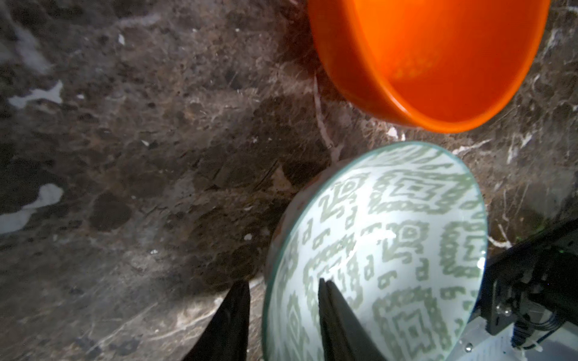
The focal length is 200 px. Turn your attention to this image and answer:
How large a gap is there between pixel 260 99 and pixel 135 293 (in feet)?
0.376

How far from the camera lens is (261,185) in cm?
11.8

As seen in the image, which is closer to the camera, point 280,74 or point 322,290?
point 322,290

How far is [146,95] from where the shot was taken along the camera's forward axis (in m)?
0.094

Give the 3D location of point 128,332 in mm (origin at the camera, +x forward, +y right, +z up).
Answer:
(105, -80, -77)

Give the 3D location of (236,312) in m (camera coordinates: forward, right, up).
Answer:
(0.073, -0.017, -0.046)

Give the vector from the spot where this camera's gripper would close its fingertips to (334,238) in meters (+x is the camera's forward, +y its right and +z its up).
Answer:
(0.033, 0.032, 0.013)

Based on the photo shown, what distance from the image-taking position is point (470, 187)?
9.3 cm

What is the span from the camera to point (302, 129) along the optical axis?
122 millimetres

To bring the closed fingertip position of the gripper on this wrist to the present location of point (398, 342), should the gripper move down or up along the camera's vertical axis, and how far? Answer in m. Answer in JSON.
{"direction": "down", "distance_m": 0.037}

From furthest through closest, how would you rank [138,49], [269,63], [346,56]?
[269,63]
[138,49]
[346,56]

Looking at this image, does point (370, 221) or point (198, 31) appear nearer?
point (198, 31)

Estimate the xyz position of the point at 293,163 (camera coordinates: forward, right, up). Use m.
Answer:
(0.123, 0.006, 0.006)

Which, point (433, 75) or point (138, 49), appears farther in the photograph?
point (433, 75)

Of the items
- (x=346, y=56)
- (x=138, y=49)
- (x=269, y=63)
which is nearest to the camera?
(x=346, y=56)

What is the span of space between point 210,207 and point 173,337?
0.236 ft

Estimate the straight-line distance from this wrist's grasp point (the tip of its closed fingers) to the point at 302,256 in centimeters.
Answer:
2.7

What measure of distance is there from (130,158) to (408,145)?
120 millimetres

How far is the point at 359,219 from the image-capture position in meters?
0.129

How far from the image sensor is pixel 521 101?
0.639ft

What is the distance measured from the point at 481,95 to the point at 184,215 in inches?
6.02

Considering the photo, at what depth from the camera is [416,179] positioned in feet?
0.338

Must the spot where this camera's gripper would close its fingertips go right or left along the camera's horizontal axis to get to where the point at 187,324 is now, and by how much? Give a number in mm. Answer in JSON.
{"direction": "left", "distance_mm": 55}

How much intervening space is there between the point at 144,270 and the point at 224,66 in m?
0.106

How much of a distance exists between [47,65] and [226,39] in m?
0.073

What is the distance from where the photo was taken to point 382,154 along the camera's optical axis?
0.244 feet

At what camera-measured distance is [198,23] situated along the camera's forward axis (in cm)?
9.7
